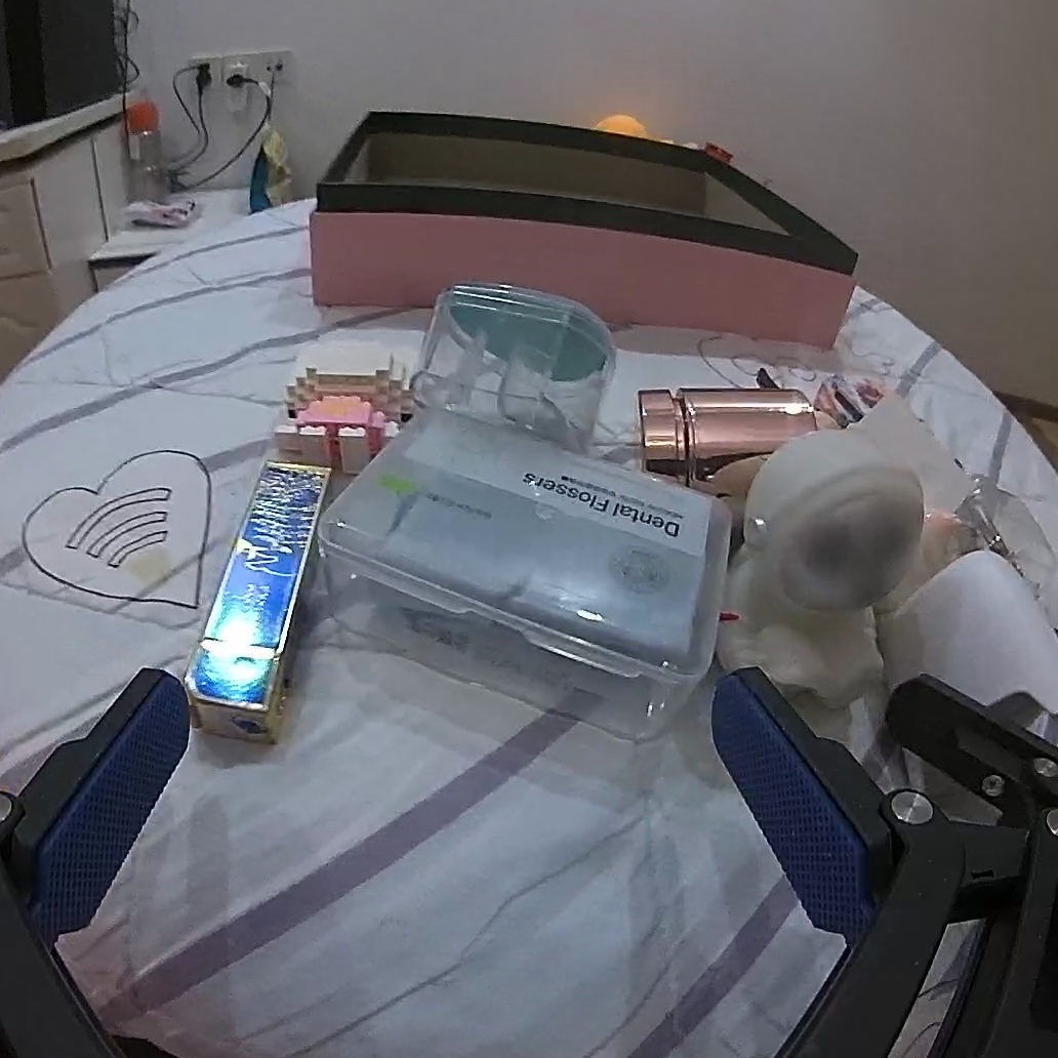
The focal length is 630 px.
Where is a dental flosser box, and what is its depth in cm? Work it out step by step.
Pixel: (522, 556)
Endpoints: (335, 499), (716, 633)
Size in the image = sqrt((716 - 335)**2 + (633 - 499)**2) = 404 px
Actual size ~ 8.7 cm
Distance = focal length * actual size / size in the image = 630 * 8.7 / 404 = 13.6 cm
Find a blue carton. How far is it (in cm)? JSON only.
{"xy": [260, 597], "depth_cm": 13.8}
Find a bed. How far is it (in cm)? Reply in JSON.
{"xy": [460, 894], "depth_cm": 10.1}
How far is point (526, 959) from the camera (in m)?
0.092
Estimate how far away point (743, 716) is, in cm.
8.4
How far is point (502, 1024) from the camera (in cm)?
8.2
